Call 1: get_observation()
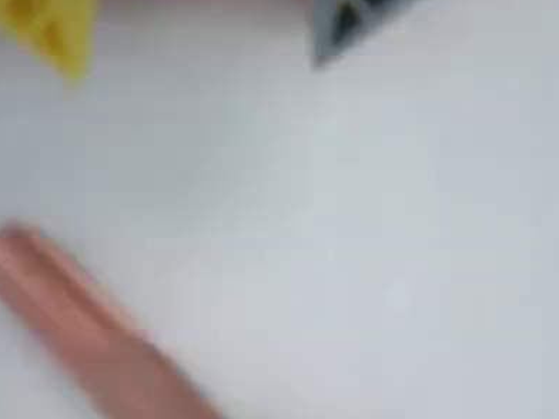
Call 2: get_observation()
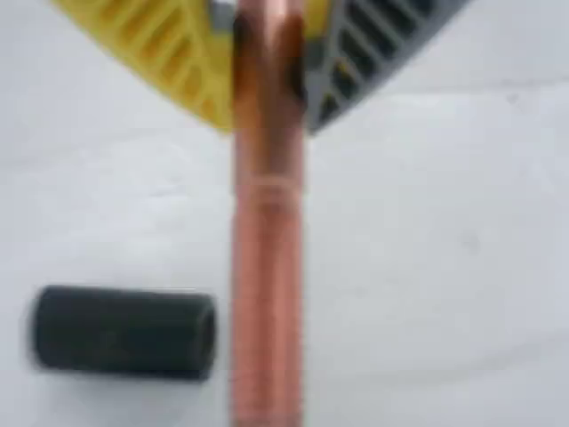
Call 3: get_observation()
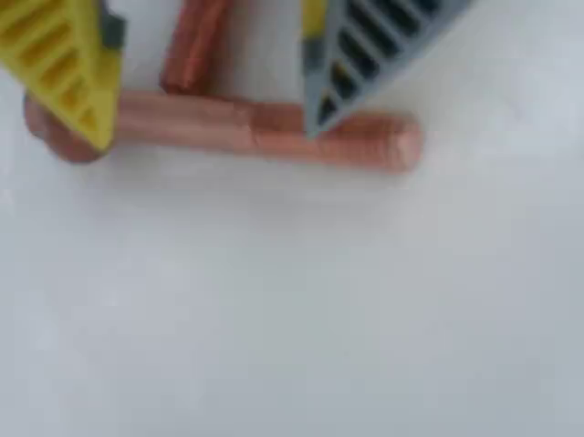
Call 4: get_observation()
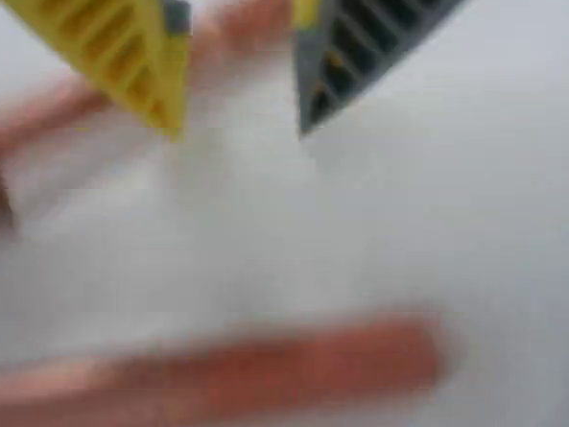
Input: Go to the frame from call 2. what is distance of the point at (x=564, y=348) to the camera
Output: 201 mm
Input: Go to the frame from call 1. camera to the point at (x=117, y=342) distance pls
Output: 156 mm
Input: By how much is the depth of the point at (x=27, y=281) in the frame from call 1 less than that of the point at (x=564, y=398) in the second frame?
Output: 53 mm
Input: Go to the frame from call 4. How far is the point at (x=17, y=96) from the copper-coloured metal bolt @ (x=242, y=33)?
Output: 61 mm
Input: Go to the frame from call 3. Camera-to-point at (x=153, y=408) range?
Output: 141 mm
